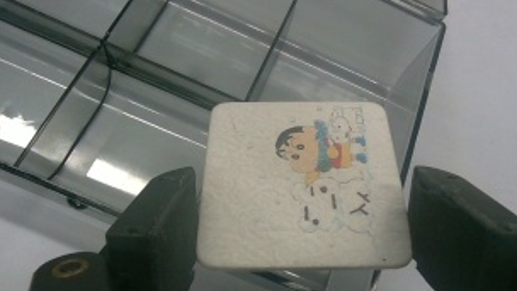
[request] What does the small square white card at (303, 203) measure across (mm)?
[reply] 50
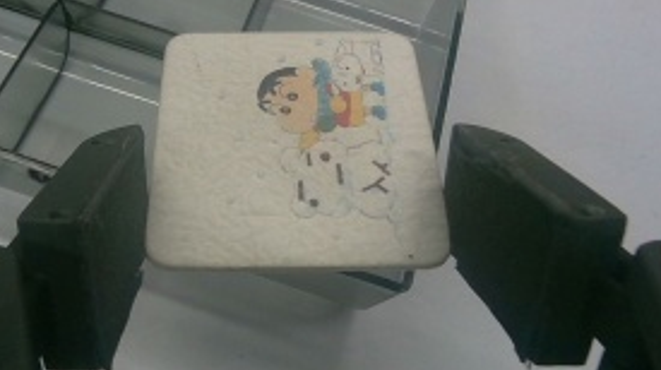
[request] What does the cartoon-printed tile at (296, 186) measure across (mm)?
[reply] 51
